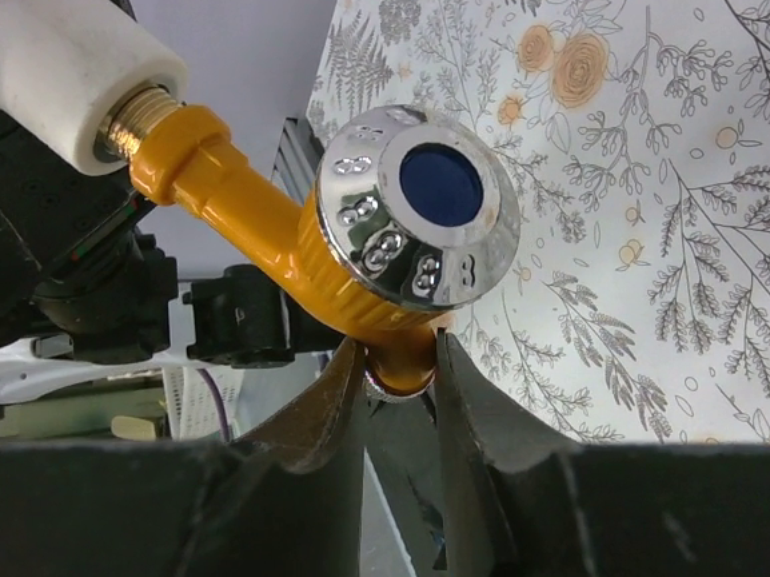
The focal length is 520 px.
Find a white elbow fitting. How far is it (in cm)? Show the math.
Location: (66, 54)
Edges: (23, 123), (116, 8)
Span in the image = sqrt((116 - 23)**2 + (123 - 8)**2) = 148 px
Physical span ~ 3.4 cm
Depth = focal length * physical span / span in the image = 520 * 3.4 / 148 = 11.9 cm
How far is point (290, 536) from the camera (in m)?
0.047
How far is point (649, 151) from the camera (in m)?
0.255
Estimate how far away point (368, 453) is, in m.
0.095
